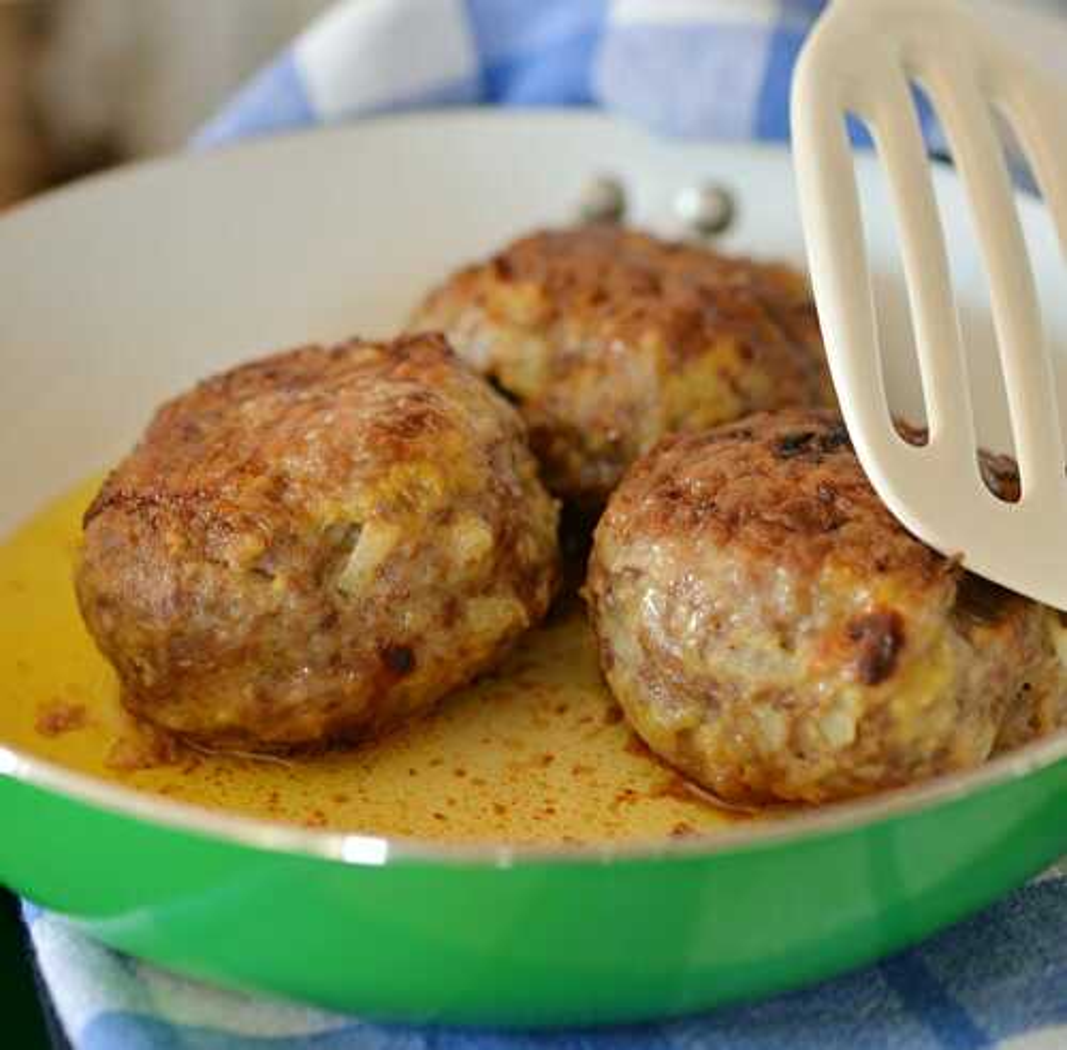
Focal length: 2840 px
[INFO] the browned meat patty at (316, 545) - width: 8.0 cm
